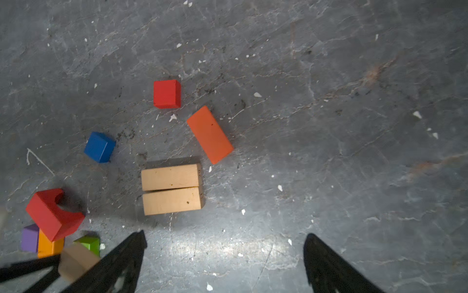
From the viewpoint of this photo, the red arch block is 0.213 m away.
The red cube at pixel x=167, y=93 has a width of 0.034 m.
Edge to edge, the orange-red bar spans 0.030 m.
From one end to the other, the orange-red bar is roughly 0.060 m.
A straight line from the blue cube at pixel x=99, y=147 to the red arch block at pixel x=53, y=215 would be 0.100 m long.
